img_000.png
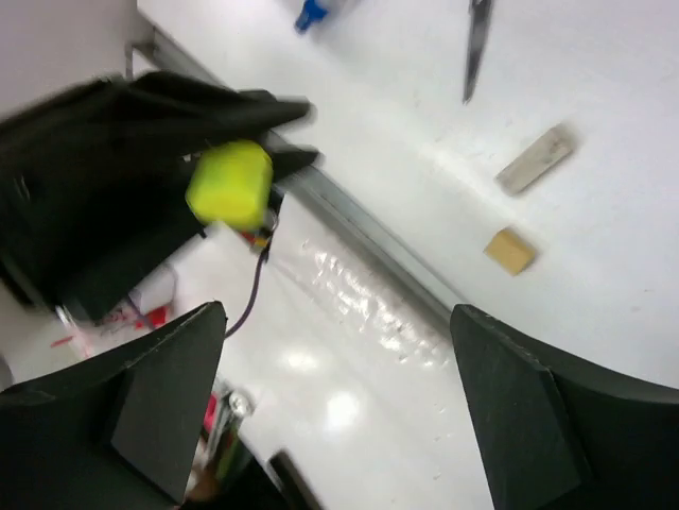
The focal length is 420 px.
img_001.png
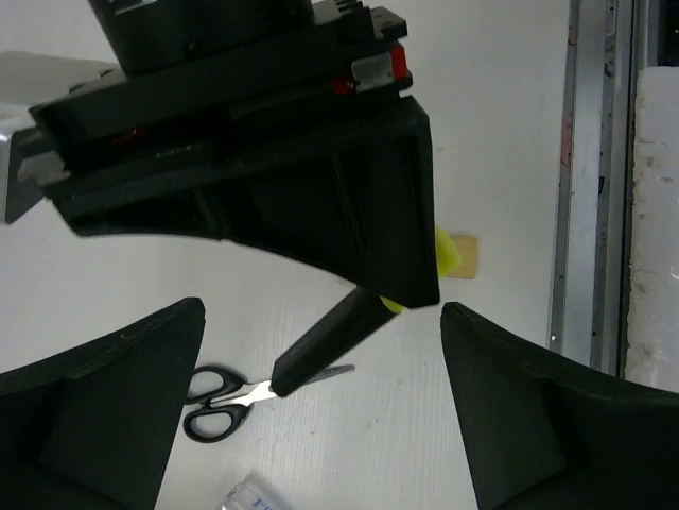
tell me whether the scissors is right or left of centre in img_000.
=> right
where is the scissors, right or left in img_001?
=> left
